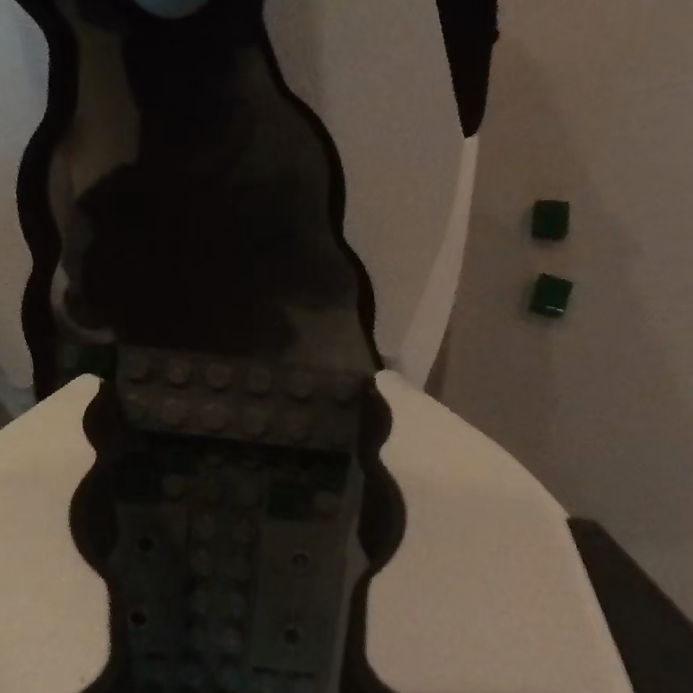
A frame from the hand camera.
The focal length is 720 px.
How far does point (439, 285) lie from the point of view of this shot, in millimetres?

141 mm.

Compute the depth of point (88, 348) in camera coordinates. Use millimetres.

148 mm.

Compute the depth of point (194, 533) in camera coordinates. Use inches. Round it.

6 in.

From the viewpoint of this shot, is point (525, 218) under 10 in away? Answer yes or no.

Yes.

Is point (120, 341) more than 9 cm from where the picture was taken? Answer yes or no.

Yes.

